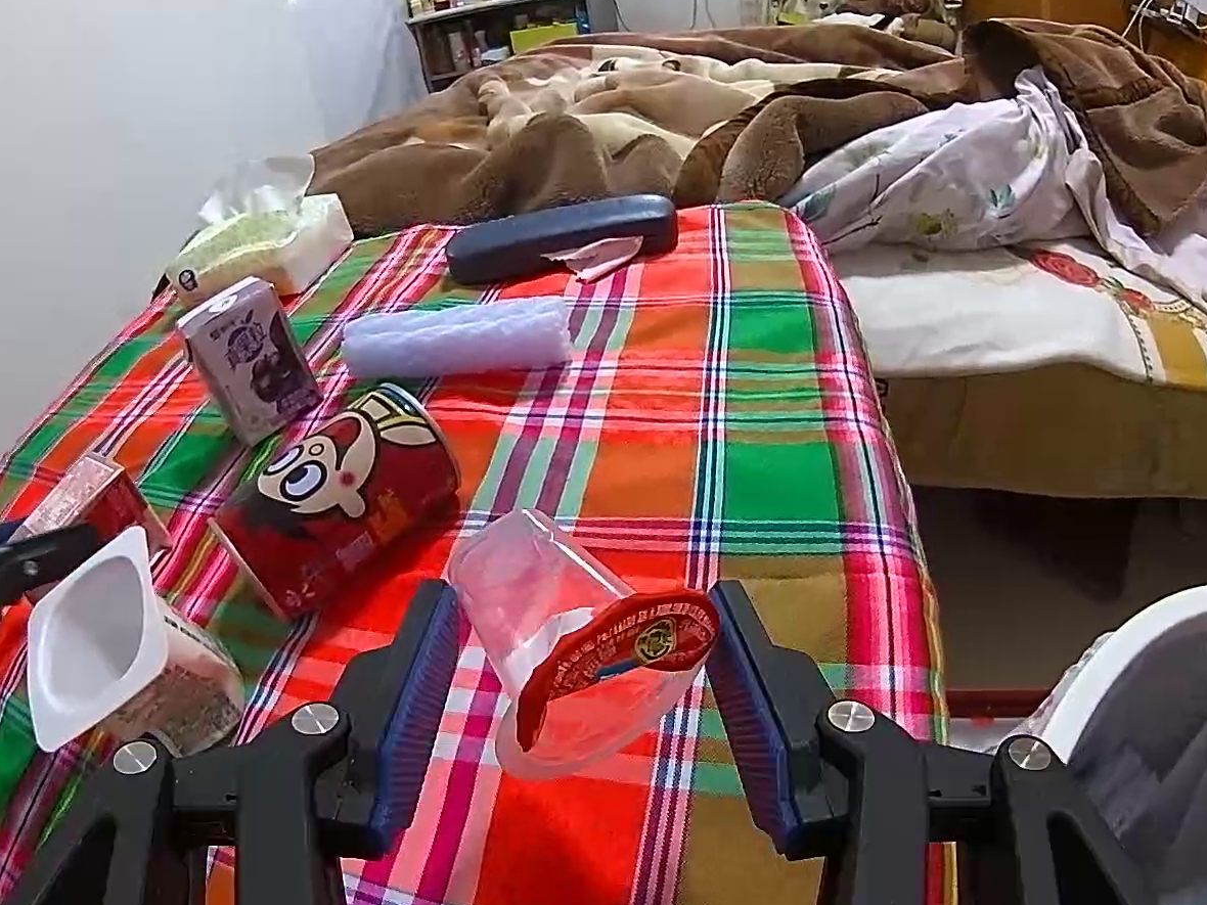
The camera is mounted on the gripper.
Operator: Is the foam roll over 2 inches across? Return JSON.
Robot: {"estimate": false}
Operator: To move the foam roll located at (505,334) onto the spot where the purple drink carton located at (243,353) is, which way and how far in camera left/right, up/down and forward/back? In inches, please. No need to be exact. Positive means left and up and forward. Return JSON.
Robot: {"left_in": 5, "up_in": 0, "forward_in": 0}
